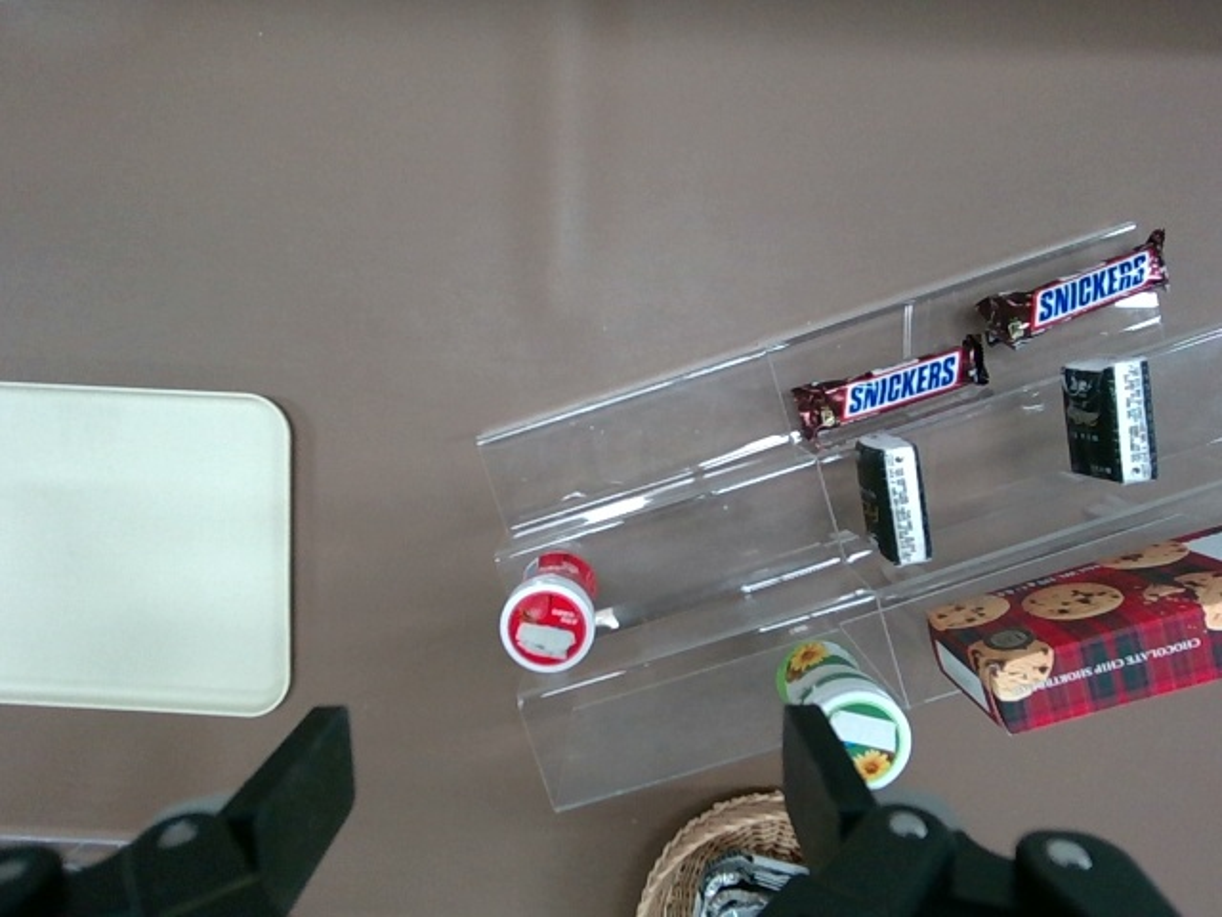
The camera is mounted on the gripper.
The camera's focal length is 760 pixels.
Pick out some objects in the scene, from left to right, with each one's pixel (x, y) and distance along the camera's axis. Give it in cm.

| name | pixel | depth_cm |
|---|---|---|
| white bottle red cap | [547, 623] | 43.5 |
| clear plastic organizer | [718, 539] | 58.8 |
| wicker basket | [758, 824] | 60.3 |
| small black box | [888, 467] | 44.0 |
| small black box | [1106, 402] | 42.9 |

